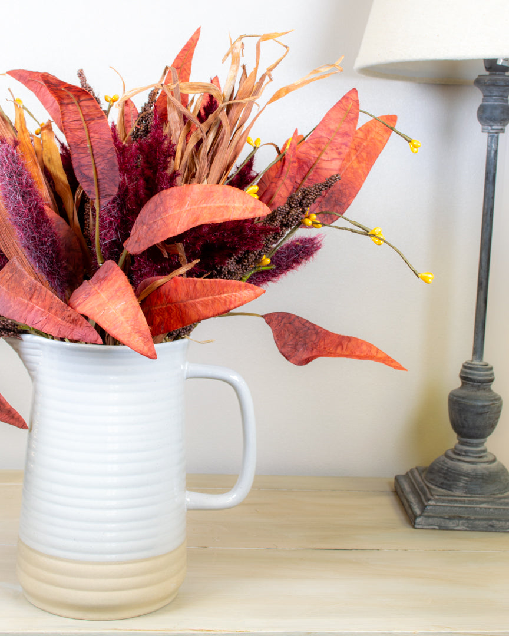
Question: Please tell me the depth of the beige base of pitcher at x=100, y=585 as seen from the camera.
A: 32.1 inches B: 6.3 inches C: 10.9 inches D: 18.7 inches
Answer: A

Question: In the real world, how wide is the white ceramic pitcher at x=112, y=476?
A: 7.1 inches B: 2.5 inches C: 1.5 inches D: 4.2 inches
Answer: A

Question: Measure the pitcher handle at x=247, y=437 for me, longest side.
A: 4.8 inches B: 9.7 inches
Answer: A

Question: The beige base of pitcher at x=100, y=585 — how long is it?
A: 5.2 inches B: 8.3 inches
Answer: A

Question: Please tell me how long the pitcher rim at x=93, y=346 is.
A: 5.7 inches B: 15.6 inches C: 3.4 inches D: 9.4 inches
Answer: A

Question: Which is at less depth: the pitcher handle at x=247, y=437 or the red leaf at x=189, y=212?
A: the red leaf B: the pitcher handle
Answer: A

